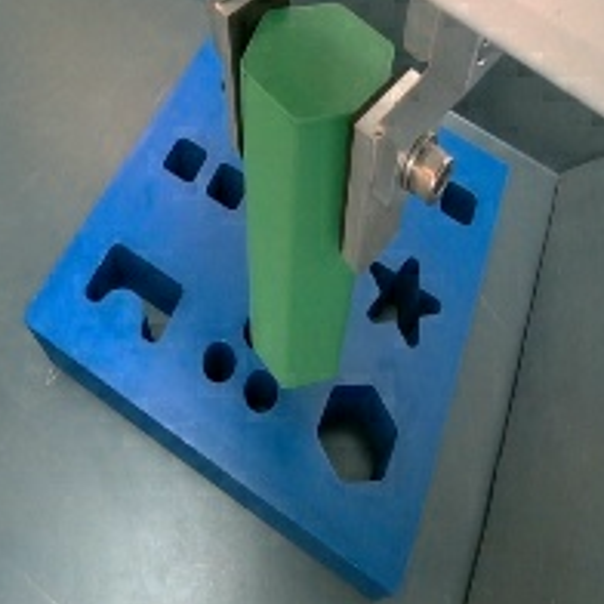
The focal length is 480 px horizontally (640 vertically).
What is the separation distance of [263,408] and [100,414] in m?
0.103

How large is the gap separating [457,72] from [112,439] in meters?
0.266

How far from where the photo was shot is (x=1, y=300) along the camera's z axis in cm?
31.8

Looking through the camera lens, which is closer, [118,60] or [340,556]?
[340,556]

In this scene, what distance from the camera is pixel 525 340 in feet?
1.134

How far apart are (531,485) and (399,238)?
0.443 ft

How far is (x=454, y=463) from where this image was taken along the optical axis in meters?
0.313

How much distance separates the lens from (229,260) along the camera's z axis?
0.951ft

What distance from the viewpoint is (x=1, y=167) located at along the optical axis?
13.90 inches

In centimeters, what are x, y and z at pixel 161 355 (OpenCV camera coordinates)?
(-7.8, 2.2, 26.5)

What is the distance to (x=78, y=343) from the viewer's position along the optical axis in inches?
10.32

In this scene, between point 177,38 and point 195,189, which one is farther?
point 177,38

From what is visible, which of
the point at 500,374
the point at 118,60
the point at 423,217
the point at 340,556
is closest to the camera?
the point at 340,556

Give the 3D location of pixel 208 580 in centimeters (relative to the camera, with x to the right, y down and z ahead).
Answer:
(-5.3, 11.9, 27.5)

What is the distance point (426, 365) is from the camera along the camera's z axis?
280 millimetres

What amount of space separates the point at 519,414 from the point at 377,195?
247 mm

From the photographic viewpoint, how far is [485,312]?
0.353 meters

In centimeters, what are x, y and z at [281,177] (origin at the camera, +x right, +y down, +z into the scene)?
(-0.5, -2.5, 12.5)

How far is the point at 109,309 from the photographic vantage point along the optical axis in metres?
0.271

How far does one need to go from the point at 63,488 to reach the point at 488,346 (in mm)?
286

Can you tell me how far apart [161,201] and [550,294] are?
27.5cm

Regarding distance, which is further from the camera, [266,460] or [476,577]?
[476,577]

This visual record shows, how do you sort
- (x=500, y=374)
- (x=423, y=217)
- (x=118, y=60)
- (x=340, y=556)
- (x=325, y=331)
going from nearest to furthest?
(x=325, y=331) → (x=340, y=556) → (x=423, y=217) → (x=500, y=374) → (x=118, y=60)
